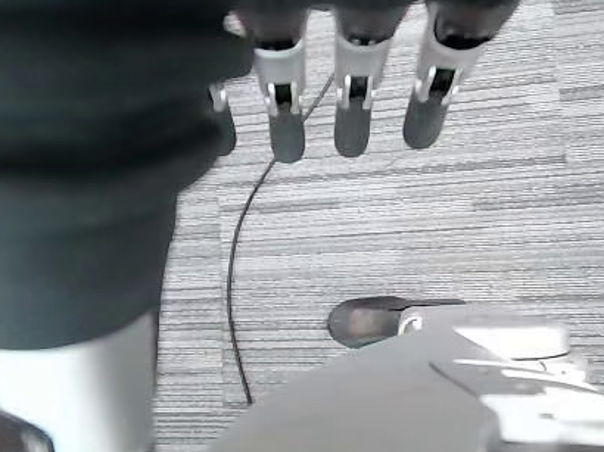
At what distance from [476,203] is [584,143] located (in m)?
0.149

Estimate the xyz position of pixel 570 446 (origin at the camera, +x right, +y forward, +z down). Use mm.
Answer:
(65, 113, 54)

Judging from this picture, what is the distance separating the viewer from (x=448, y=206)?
0.636 m

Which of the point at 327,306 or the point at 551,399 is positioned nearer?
the point at 551,399

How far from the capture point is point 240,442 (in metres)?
0.096

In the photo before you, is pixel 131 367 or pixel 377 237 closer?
pixel 131 367

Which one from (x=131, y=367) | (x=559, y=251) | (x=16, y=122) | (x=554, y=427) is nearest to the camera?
(x=16, y=122)

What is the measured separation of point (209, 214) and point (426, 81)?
0.544m

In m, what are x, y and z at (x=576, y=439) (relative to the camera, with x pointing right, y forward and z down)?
(0.070, 0.120, 0.055)

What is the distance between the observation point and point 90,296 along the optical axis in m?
0.057

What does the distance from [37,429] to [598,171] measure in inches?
27.68

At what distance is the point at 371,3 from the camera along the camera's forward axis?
0.275 feet

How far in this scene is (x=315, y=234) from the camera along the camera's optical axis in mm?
648

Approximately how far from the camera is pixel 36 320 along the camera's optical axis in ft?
0.181

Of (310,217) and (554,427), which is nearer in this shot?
(554,427)

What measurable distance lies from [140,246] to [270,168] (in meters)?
0.626

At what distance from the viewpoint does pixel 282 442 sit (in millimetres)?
95

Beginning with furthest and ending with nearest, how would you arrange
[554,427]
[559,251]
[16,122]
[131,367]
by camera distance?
[559,251]
[554,427]
[131,367]
[16,122]

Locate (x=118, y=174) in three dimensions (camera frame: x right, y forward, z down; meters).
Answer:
(-0.021, 0.053, -0.006)

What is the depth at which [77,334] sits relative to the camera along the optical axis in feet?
0.192

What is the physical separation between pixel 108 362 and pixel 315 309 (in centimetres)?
57.1

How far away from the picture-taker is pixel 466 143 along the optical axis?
25.68 inches

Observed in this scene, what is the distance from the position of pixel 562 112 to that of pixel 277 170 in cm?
37.4
